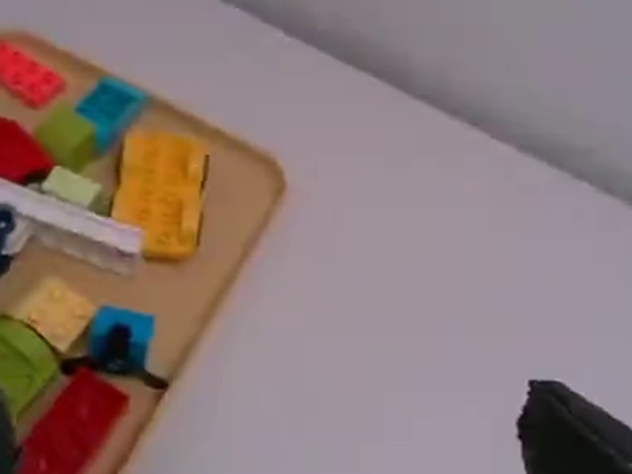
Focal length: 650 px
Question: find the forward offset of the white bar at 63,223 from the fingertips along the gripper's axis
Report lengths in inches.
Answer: 10.2

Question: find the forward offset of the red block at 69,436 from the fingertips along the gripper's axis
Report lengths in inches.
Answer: 6.5

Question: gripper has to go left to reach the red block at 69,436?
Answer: yes

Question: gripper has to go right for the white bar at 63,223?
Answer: no

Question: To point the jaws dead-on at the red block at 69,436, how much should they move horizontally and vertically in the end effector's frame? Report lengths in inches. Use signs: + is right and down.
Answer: (-3.9, 7.2)

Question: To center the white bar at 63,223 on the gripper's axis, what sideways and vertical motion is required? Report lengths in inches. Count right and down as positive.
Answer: (-4.7, 4.4)

